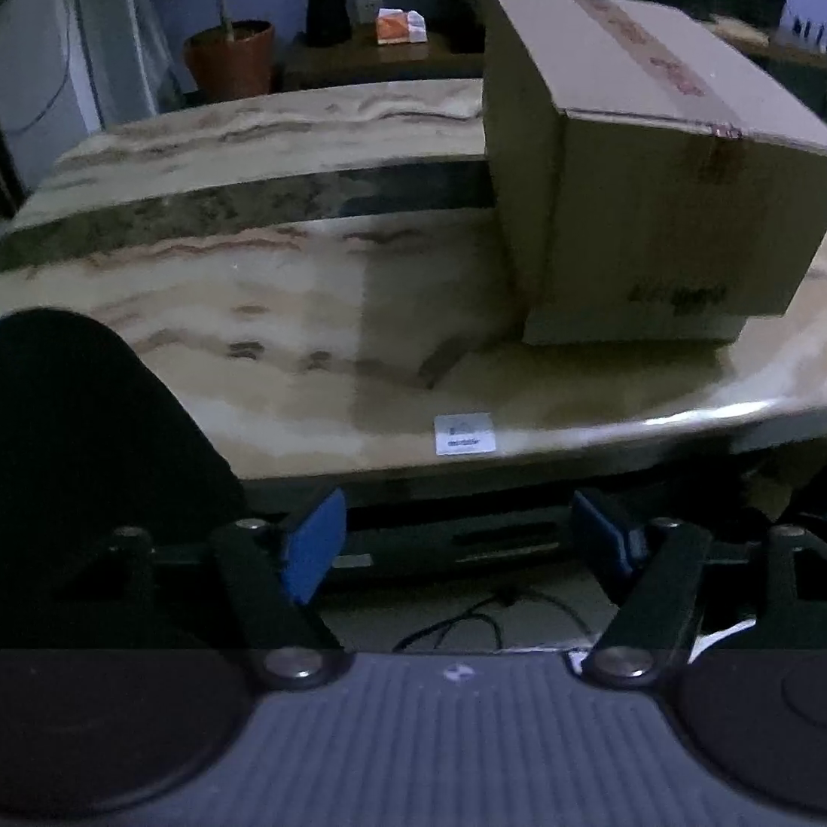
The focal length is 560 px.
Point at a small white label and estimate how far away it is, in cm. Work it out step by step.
Location: (464, 434)
Edge pixels: (435, 435), (494, 432)
Span in pixels = √((494 - 435)² + (435 - 432)²) = 59 px
Actual span ≈ 4.4 cm
Depth = focal length × actual span / span in pixels = 560 × 4.4 / 59 = 41.8 cm
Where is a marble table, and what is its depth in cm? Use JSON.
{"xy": [245, 299], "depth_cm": 49.5}
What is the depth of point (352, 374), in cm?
44.3
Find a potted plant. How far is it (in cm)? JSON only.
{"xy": [231, 54], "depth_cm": 112.6}
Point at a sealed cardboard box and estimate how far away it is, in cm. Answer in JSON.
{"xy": [653, 165], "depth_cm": 30.5}
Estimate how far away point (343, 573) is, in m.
0.567
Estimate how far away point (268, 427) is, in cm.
40.8
